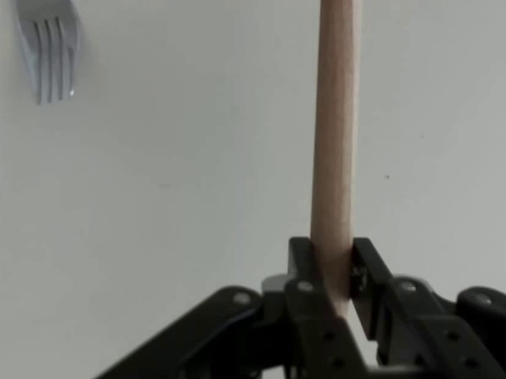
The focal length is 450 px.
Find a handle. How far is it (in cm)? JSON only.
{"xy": [335, 140], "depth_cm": 14.5}
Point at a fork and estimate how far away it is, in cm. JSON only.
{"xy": [50, 57], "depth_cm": 20.1}
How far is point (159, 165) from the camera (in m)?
0.215
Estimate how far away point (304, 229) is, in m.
0.220
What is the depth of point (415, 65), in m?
0.194
